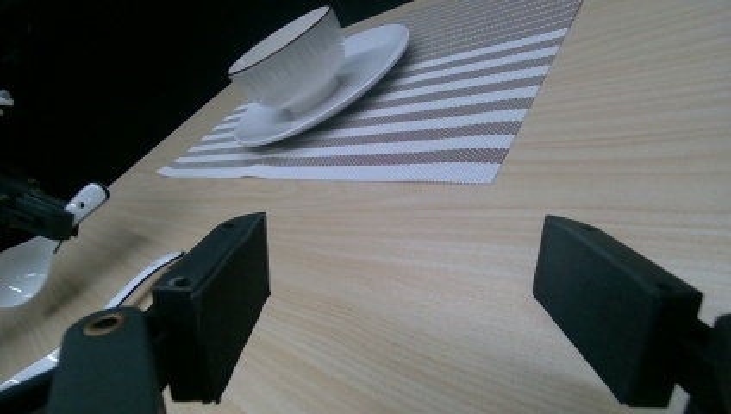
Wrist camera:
Question: whats closer to the camera the cup at (288,66) or the saucer at (371,52)
Answer: The cup

Question: Estimate depth: the spot at pixel (81,252).
Answer: Approximately 41.4 centimeters

Question: Between the white spoon at (35,259) and the striped mat at (447,130), which is further from where the shot was taken?
Answer: The white spoon

Question: Camera distance of the bare table at (414,250)?
Answer: Approximately 17.0 centimeters

